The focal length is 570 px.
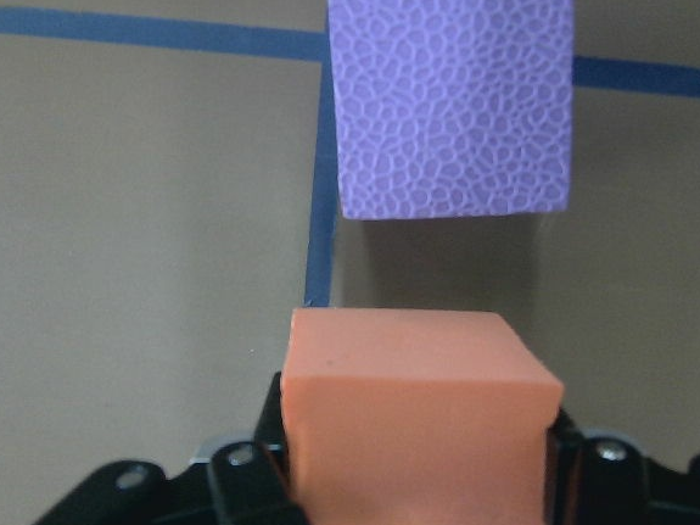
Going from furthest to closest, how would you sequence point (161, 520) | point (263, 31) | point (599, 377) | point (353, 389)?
point (599, 377) → point (263, 31) → point (353, 389) → point (161, 520)

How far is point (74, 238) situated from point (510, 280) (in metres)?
0.167

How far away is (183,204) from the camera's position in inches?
8.43

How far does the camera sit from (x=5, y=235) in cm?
22.5

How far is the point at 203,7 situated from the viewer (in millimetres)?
195

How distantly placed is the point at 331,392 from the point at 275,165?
10.8 cm

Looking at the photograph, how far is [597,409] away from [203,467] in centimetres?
16.7

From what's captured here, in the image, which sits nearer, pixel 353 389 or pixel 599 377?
pixel 353 389

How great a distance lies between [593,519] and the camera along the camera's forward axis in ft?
0.269

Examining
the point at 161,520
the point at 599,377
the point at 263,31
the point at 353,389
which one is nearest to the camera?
the point at 161,520

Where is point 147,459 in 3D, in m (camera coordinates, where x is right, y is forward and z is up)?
(-0.086, 0.247, -0.084)

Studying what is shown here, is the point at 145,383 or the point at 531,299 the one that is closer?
the point at 531,299

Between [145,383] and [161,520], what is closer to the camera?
[161,520]

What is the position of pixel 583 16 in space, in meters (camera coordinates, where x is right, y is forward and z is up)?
(0.077, 0.184, 0.081)

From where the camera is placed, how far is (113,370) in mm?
236

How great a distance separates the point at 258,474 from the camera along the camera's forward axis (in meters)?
0.104

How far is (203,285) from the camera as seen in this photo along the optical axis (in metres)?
0.222

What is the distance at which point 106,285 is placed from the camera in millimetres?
226

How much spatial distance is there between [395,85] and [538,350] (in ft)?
0.418

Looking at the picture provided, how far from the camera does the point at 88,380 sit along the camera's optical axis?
0.238 m

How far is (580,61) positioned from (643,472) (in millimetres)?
138

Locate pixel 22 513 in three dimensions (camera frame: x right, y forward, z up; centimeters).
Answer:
(-14.7, 25.9, -11.3)

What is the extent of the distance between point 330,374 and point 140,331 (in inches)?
5.23
